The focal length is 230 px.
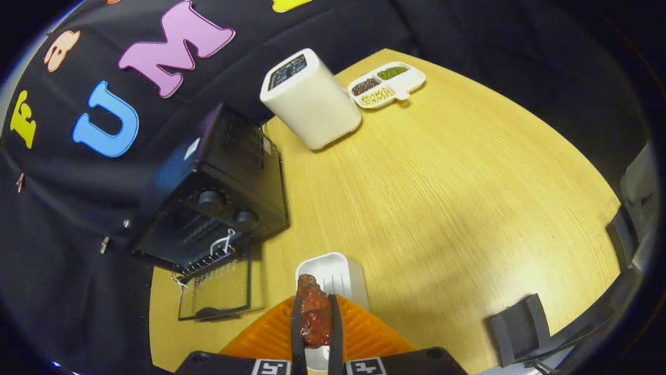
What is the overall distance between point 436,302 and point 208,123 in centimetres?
43.1

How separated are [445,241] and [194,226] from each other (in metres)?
0.488

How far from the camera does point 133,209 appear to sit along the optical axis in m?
0.822

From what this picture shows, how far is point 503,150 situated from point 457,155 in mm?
66

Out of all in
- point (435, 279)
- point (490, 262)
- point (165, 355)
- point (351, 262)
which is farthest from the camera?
point (165, 355)

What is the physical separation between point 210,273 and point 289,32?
0.814 meters

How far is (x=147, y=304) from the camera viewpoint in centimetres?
59.2

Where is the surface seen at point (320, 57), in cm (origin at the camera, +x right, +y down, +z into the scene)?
(-3.1, -50.6, 67.6)

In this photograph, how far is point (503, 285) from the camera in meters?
0.161

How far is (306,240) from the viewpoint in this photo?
0.338 m

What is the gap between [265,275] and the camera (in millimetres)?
340

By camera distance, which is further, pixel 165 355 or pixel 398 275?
pixel 165 355

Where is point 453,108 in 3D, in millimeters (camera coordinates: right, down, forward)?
(197, -148, 325)

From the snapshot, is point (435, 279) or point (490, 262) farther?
point (435, 279)

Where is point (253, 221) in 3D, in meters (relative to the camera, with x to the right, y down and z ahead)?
(-0.112, 0.055, 0.315)

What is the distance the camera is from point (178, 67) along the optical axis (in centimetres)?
54.4

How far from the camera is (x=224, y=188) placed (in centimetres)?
27.9

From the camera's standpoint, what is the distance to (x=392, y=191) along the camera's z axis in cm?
30.6

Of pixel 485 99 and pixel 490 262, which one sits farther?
pixel 485 99

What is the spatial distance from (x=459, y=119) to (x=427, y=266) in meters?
0.248

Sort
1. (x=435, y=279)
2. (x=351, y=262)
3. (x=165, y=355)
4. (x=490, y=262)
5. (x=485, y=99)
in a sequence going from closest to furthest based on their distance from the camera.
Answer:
(x=490, y=262)
(x=435, y=279)
(x=351, y=262)
(x=485, y=99)
(x=165, y=355)

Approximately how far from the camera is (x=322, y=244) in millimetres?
317

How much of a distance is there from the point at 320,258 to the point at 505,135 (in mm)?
306
